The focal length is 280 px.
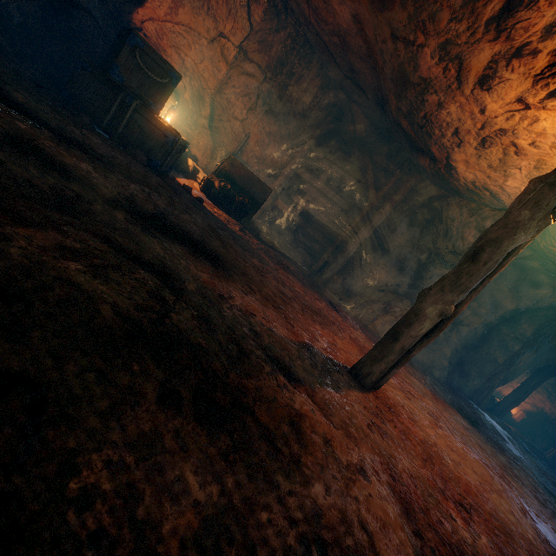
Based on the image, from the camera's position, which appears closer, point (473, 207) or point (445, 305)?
point (445, 305)

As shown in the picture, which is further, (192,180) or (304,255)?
(304,255)

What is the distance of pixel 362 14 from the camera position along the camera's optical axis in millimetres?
5184

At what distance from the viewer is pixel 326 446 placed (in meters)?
1.78

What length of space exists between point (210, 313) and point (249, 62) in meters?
9.80

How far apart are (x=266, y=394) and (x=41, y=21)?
872 cm

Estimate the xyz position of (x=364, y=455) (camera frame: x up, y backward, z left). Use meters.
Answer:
(-1.33, -2.08, -0.65)

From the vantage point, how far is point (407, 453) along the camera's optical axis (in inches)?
109

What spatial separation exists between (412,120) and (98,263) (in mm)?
6993

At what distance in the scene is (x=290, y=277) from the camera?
6168mm

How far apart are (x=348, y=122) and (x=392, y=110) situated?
127 inches

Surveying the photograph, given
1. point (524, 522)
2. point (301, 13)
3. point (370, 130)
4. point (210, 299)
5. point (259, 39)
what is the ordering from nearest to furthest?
point (210, 299), point (524, 522), point (301, 13), point (259, 39), point (370, 130)

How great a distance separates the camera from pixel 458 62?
435cm

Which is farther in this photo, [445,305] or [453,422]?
[453,422]

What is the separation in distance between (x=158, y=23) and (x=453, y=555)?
11.4 metres

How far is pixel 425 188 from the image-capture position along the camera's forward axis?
28.9ft

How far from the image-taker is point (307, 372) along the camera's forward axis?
107 inches

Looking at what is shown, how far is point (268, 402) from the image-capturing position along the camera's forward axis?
1681 mm

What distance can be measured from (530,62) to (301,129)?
24.4 ft

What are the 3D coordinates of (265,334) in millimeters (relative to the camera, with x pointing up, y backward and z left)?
(-560, -2736, 124)

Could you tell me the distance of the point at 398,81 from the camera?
18.3ft

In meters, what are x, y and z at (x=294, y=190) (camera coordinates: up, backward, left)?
(3.62, -11.52, -0.70)

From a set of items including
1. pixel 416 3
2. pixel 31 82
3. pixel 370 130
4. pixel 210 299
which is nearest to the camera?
pixel 210 299
